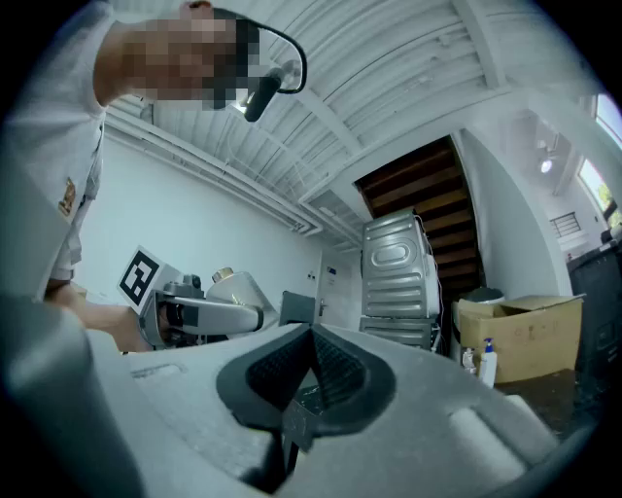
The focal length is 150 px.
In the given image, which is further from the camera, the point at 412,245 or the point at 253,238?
the point at 253,238

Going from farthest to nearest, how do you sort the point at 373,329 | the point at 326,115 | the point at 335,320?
the point at 335,320 > the point at 326,115 > the point at 373,329

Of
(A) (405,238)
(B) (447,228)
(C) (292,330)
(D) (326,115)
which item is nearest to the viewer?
(C) (292,330)

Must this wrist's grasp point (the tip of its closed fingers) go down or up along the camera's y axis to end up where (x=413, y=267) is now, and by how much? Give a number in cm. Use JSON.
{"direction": "down", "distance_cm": 9.0}

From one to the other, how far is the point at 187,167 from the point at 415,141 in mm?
2840

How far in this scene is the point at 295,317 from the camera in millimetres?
2036

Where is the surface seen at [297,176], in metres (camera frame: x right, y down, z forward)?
(-0.204, -1.028, 2.010)

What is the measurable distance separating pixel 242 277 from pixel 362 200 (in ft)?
6.754

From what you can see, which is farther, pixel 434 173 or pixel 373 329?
pixel 434 173

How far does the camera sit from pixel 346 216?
2.621m

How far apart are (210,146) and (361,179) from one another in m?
2.186

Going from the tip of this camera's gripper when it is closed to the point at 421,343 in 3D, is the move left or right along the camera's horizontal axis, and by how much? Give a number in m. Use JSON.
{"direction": "right", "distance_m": 0.660}

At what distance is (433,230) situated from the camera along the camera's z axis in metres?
1.582

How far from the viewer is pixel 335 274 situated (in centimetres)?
316.8

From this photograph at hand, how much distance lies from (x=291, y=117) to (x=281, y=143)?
0.311 metres

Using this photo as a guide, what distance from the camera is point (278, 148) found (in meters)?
1.634

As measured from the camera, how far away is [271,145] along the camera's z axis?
1602 mm

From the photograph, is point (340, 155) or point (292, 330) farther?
point (340, 155)

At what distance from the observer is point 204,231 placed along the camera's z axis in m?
1.693

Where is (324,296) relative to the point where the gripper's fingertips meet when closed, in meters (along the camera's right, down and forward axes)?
(0.248, 0.914, 2.702)

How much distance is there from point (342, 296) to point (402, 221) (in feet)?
8.093

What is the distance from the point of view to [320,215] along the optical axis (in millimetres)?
2258

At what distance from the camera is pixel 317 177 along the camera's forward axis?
73.57 inches

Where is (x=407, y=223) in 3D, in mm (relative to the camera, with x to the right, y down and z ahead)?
(757, -190, 1035)

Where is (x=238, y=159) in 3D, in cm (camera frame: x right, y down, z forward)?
(-104.6, -125.9, 178.7)

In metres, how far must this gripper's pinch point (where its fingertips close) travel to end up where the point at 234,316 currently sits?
0.064

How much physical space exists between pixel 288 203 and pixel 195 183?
1.426 metres
